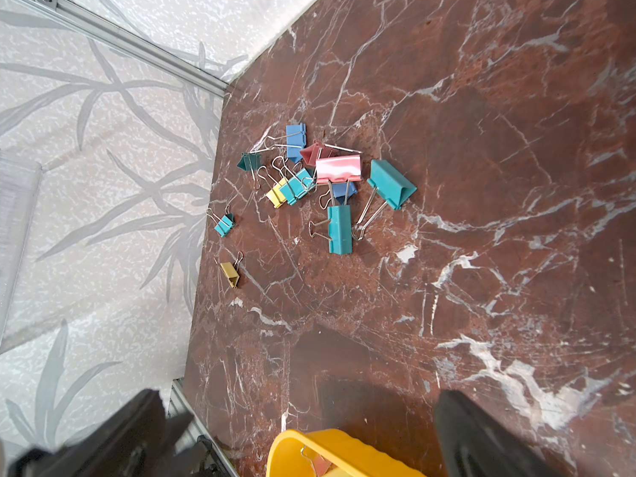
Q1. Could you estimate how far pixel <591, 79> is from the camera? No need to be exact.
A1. About 20 cm.

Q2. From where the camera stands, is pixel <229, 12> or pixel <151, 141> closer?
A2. Pixel <229, 12>.

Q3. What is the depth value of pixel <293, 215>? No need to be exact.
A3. About 42 cm.

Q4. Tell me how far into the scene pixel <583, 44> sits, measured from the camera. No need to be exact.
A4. About 21 cm.

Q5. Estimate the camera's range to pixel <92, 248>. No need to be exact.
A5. About 59 cm.

